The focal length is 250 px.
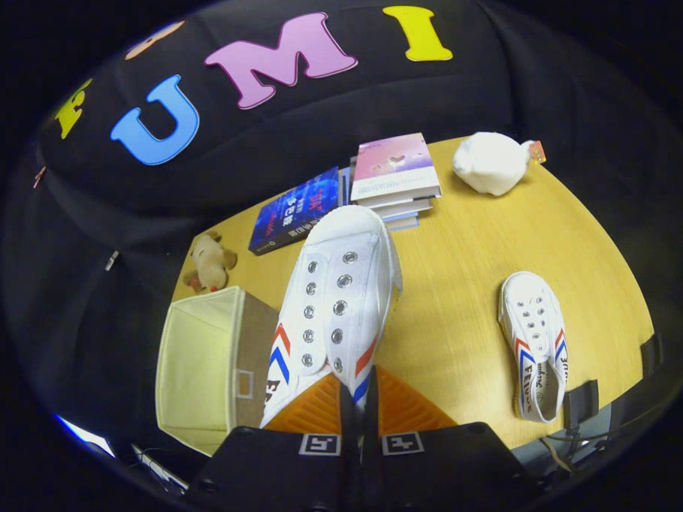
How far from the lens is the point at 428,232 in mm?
440

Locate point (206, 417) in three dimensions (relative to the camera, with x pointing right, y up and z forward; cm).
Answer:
(-25.0, -31.6, 29.0)

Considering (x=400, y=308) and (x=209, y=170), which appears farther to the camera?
(x=209, y=170)

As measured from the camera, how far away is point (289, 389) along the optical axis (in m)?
0.119

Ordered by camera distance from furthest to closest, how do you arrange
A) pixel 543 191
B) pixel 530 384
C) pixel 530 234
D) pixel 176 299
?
pixel 176 299, pixel 543 191, pixel 530 234, pixel 530 384

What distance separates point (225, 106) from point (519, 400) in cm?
95.6

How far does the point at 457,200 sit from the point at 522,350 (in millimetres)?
360

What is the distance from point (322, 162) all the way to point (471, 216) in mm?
519

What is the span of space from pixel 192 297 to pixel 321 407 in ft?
1.070

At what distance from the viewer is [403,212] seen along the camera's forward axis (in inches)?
17.38

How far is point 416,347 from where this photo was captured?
31.7 centimetres

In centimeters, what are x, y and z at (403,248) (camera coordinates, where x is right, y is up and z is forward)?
(11.3, 1.7, 44.0)

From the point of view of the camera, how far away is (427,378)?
0.281 meters

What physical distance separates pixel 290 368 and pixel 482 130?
3.239 ft

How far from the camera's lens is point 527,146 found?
32.2 cm

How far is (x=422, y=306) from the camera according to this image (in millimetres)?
354

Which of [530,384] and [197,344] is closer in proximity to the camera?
[530,384]

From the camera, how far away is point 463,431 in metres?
0.055

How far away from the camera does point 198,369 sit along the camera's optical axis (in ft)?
1.121

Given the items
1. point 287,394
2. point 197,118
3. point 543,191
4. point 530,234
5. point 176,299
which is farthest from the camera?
point 176,299

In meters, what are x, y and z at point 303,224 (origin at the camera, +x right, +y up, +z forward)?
(-0.081, 0.076, 0.514)

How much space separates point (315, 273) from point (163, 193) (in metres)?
0.909

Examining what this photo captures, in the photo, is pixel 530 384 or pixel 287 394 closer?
pixel 287 394
